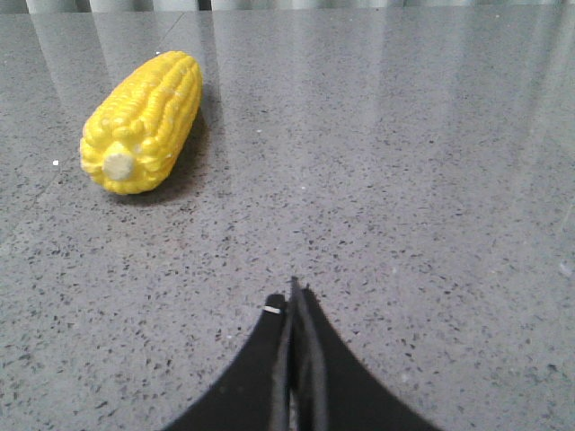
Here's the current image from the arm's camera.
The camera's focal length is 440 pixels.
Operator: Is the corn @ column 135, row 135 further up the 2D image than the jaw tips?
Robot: Yes.
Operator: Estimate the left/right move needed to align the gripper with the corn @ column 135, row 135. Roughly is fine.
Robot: About 8 cm to the left, I think.
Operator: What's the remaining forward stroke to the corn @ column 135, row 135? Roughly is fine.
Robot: Approximately 12 cm.
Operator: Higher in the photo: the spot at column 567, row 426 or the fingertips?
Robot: In the photo, the fingertips appear higher than the spot at column 567, row 426.
